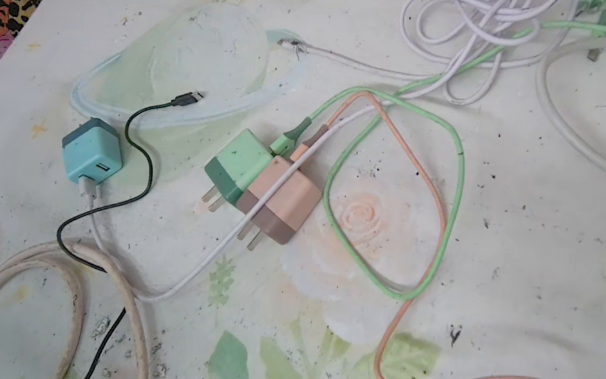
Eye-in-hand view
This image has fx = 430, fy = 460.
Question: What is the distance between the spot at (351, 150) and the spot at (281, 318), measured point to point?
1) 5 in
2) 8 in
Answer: 1)

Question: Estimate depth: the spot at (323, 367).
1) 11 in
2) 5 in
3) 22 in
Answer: 1)

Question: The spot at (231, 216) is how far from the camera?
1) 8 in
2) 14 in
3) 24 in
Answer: 2)

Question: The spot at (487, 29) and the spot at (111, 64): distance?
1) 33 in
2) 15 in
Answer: 2)

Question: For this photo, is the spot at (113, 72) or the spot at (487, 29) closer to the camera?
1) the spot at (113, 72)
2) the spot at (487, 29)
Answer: 2)

